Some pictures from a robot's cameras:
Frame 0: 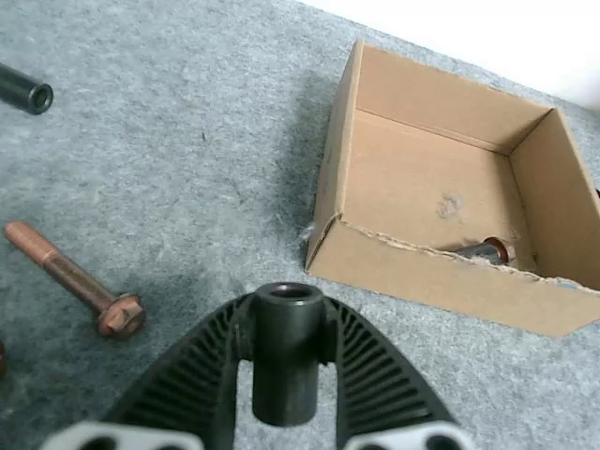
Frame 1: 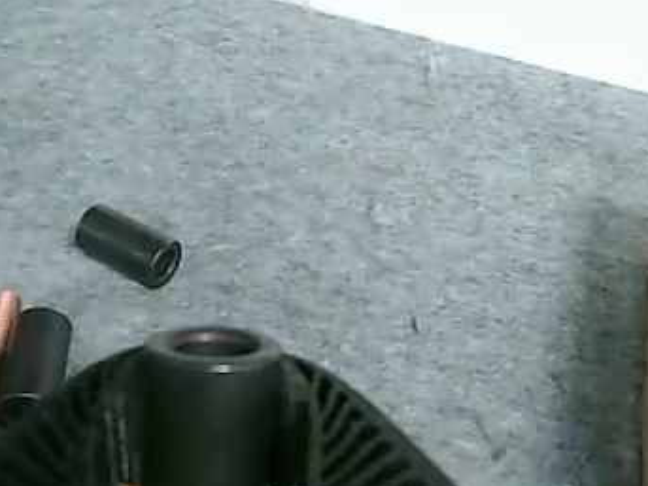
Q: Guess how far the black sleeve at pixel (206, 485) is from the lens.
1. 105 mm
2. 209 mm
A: 1.
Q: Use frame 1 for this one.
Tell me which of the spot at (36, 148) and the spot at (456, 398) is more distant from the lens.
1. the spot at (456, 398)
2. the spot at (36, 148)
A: 2.
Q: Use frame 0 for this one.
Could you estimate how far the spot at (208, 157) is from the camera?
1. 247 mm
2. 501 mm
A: 1.
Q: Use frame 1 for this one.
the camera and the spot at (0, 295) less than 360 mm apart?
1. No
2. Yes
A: 2.
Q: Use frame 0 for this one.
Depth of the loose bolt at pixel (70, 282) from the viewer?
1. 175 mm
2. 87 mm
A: 1.
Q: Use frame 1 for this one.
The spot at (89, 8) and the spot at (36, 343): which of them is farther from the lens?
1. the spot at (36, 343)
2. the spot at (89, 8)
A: 2.
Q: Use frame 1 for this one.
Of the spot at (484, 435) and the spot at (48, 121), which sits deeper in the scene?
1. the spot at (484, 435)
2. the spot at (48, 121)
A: 2.
